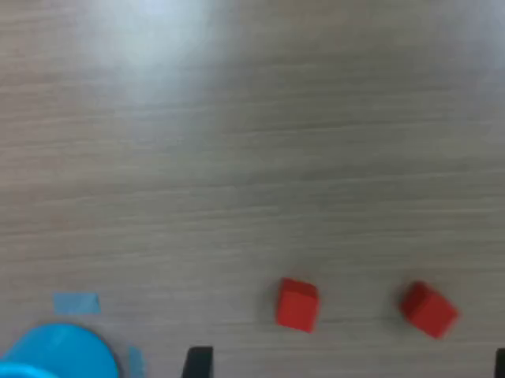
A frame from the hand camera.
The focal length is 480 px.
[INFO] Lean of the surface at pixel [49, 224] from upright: 90°
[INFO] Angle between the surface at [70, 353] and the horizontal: 84°
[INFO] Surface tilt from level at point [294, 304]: 11°
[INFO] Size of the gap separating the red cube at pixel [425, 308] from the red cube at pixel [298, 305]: 5.9cm
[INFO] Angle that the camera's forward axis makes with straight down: 10°
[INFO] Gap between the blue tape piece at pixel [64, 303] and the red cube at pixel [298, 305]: 13.2cm
